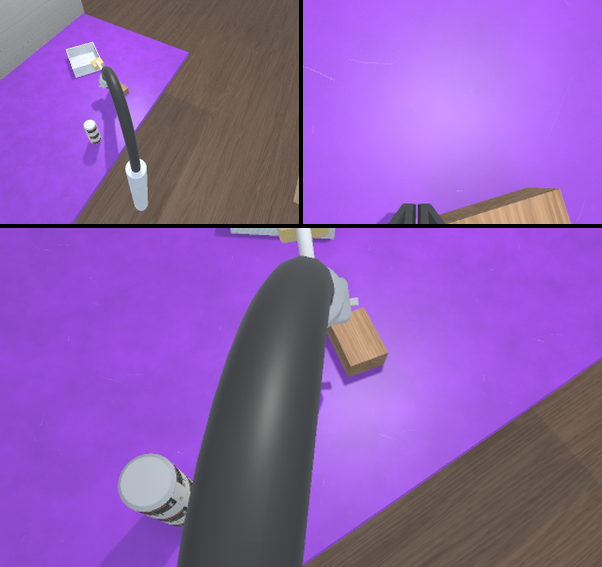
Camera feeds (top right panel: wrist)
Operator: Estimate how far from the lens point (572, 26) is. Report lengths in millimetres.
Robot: approximately 220 millimetres
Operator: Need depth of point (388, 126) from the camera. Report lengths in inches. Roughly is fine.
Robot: approximately 7 inches
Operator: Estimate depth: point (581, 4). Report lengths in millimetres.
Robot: approximately 224 millimetres
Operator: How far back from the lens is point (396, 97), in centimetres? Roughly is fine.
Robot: approximately 19 centimetres
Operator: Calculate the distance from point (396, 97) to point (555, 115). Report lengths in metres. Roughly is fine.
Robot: approximately 0.09 metres
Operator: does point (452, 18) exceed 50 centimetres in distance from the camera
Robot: no
